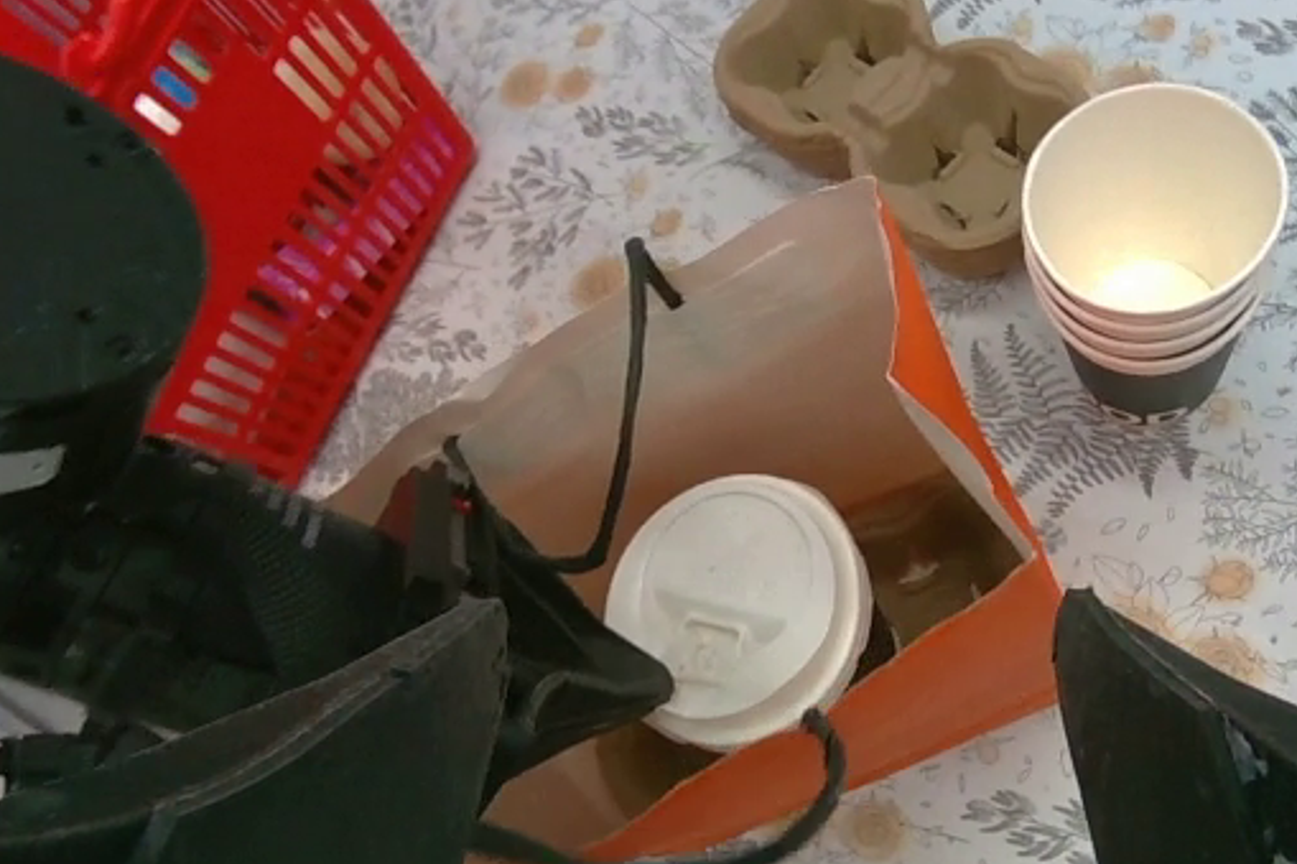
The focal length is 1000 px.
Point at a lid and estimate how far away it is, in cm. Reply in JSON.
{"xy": [740, 587], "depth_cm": 31.7}
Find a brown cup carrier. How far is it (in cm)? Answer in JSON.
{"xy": [834, 75], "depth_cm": 56.5}
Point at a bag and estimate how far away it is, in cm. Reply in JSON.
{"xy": [796, 363], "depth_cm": 33.2}
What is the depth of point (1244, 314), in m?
0.367
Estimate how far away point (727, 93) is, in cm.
53.6
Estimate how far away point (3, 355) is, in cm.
12.4
